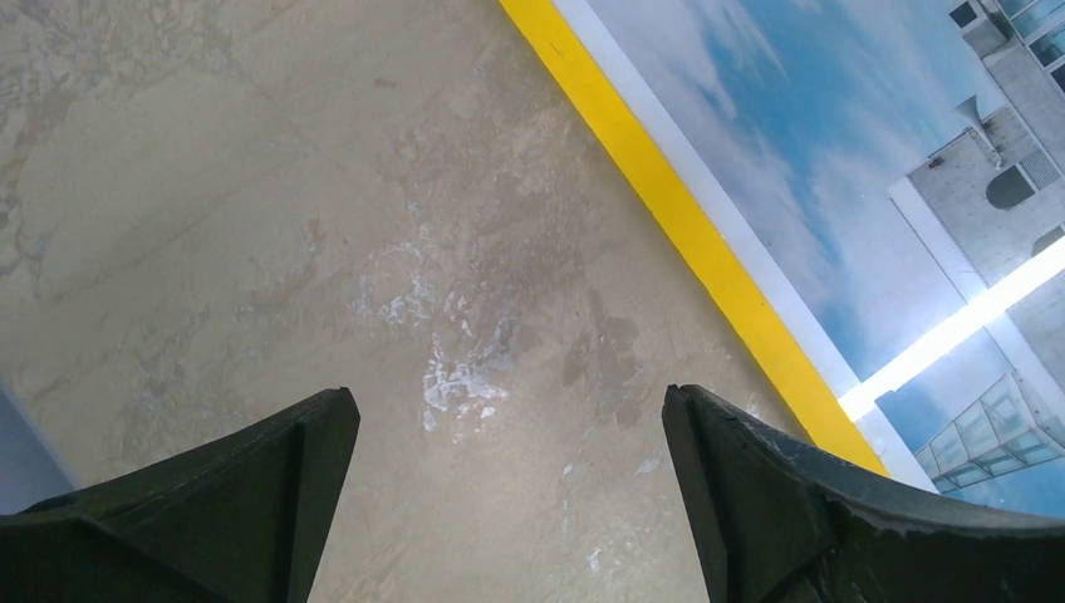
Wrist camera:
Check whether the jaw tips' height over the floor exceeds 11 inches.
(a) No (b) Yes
a
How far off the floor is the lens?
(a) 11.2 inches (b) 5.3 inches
a
